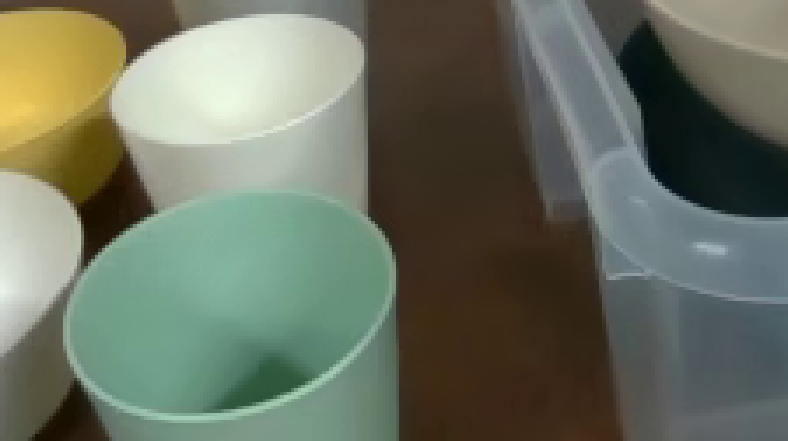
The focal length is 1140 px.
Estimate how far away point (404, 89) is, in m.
0.475
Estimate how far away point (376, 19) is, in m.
0.533
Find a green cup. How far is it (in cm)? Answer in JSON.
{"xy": [232, 344], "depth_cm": 29.8}
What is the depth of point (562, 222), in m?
0.385
